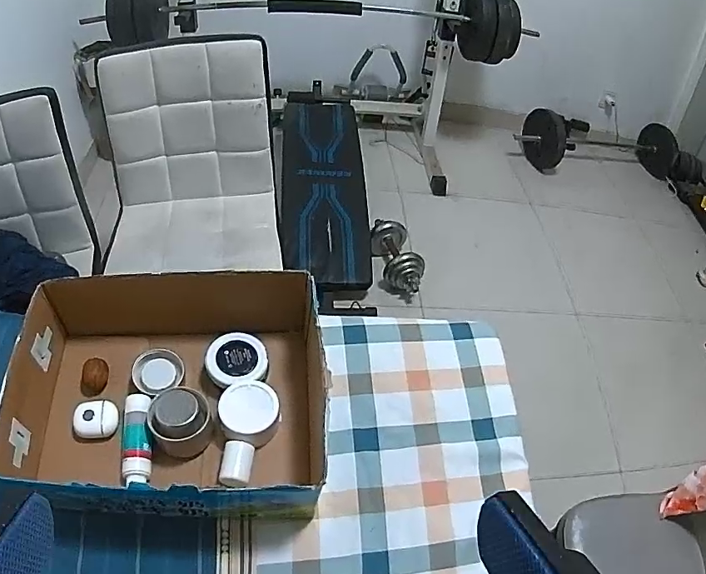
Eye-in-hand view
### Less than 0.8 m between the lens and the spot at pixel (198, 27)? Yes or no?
No.

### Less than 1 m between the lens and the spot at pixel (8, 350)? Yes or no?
Yes.

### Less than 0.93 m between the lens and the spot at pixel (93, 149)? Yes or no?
No.

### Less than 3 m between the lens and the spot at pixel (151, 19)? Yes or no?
Yes.

